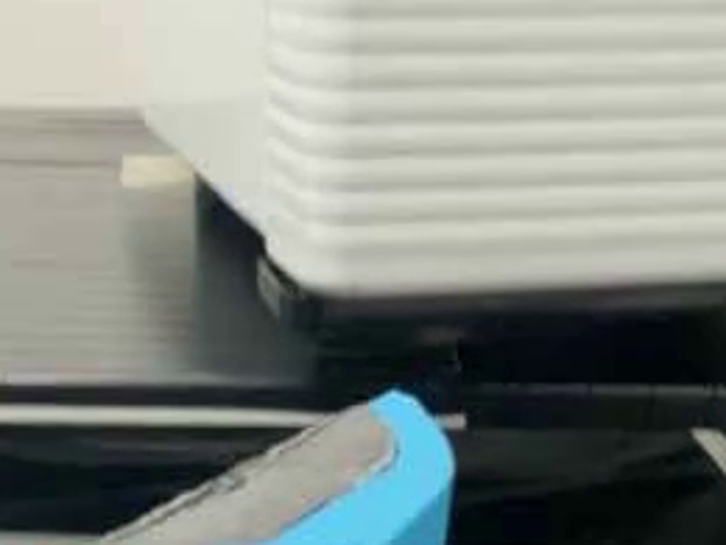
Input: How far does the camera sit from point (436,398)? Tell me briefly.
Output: The estimated depth of point (436,398) from the camera is 35.0 cm.
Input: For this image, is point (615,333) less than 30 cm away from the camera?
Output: no
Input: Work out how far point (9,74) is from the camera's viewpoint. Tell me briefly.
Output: The camera sees point (9,74) at a depth of 92.8 cm.
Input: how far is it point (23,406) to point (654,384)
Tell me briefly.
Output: A straight line from point (23,406) to point (654,384) would be 17.3 cm long.
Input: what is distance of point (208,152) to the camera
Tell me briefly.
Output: From where the picture was taken, point (208,152) is about 40.1 cm away.
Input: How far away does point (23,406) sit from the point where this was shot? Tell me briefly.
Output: Point (23,406) appears at a camera distance of 34.4 cm.
